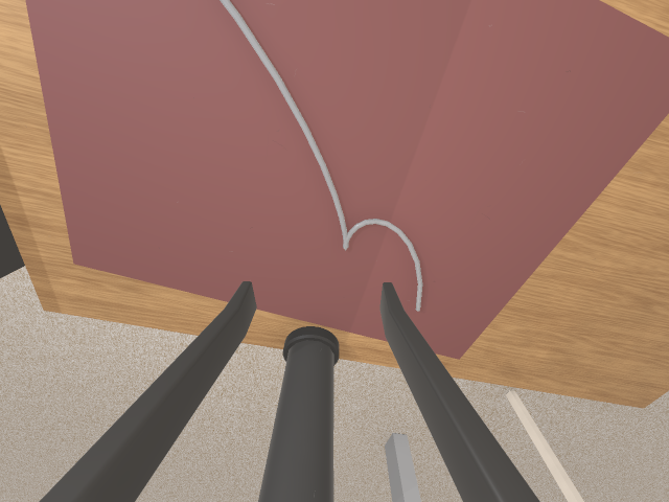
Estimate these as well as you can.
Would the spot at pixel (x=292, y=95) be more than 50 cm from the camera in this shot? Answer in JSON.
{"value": false}

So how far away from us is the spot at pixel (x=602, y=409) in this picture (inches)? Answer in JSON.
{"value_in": 66.3}

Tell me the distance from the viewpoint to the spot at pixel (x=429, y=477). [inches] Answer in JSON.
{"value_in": 85.5}

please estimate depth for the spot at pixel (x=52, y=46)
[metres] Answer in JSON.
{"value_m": 0.239}

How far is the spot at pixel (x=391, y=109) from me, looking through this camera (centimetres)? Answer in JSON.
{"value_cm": 26.2}

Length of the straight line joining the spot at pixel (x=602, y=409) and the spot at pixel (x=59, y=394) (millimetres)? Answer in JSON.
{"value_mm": 3466}

